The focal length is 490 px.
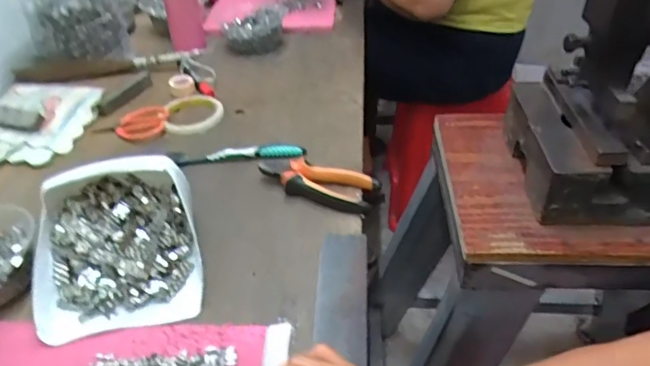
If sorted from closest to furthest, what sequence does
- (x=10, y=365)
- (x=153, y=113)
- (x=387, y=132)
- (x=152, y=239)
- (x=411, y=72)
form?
(x=10, y=365)
(x=152, y=239)
(x=153, y=113)
(x=411, y=72)
(x=387, y=132)

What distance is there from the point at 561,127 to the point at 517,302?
0.224 meters

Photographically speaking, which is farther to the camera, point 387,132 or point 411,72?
point 387,132

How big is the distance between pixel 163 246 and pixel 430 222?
1.777 feet

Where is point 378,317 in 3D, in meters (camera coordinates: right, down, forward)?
(0.124, 0.311, 1.142)

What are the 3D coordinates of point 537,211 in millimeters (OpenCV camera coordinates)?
(259, 35, 602)

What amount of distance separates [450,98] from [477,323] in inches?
33.67

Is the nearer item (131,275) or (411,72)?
(131,275)

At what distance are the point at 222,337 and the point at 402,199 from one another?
118.2 cm

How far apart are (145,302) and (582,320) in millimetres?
1062

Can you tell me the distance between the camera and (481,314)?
0.627m

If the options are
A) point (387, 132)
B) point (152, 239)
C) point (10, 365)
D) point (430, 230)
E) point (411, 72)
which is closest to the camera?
point (10, 365)

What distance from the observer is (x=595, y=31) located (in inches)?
22.01

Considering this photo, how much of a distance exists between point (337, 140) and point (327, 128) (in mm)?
25

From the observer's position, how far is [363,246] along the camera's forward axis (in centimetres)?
52.2

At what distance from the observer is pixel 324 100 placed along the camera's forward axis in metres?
0.780

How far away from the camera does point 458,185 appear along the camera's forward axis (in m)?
0.658

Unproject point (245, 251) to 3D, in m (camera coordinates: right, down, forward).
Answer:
(-0.083, 0.071, 0.519)

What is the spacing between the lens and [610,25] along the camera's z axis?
539mm

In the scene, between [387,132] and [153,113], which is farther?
[387,132]

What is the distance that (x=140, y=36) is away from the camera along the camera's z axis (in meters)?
1.043

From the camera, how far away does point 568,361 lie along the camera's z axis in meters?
0.382

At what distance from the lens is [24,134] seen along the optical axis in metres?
0.717
